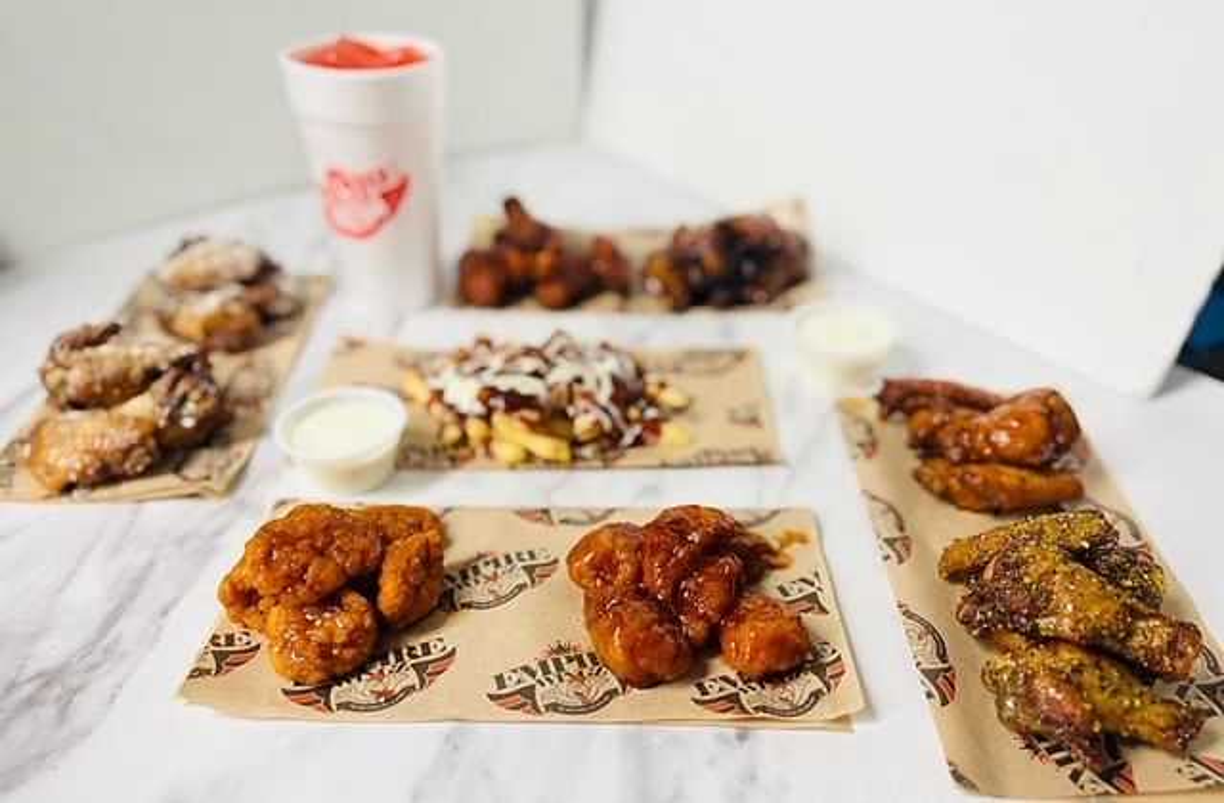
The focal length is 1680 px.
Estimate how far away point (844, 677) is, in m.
0.685
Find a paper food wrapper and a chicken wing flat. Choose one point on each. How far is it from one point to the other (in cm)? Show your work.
Paper food wrapper: at (542, 641), depth ≈ 70.1 cm
Chicken wing flat: at (1075, 610), depth ≈ 67.2 cm
Gap in the image plane ≈ 21.5 cm
Depth gap = 70.1 - 67.2 = 2.9 cm
Straight-line distance = √(gap in the image plane² + depth gap²) = √(21.5² + 2.9²) = 21.7 cm
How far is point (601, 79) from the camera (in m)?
1.172
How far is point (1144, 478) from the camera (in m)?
0.805
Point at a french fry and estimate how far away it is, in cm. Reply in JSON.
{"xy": [530, 438], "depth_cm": 81.2}
